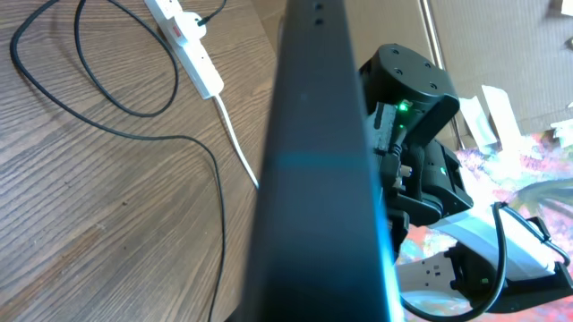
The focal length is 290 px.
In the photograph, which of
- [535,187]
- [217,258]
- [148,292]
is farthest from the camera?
[535,187]

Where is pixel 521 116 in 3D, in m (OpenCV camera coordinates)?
(0.677, -0.129, 0.832)

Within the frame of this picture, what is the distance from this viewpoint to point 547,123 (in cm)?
82.4

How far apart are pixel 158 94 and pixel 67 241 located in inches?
10.10

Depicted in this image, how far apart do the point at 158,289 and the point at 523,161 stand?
1.055 metres

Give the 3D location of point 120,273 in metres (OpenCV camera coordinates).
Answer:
(-0.207, 0.139, 0.358)

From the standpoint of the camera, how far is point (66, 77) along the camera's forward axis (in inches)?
14.11

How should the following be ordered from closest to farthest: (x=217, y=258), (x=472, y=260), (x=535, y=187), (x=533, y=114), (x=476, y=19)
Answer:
(x=472, y=260) < (x=217, y=258) < (x=476, y=19) < (x=533, y=114) < (x=535, y=187)

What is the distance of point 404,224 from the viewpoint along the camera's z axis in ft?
0.629

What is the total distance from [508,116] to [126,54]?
98.0 centimetres

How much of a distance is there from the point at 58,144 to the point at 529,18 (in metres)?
1.006

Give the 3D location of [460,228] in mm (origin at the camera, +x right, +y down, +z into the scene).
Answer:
(184, 71, 306)

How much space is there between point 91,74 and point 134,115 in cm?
7.5

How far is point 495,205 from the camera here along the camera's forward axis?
308 mm

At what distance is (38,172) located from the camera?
310 mm

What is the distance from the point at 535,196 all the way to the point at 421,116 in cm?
103.8

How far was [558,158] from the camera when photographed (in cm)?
86.5

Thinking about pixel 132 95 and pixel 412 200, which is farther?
pixel 132 95

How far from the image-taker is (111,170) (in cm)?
38.0

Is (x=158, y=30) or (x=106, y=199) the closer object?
(x=106, y=199)

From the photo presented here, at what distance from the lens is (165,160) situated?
0.459 m

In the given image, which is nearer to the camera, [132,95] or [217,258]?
[132,95]

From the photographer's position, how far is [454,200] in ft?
0.832
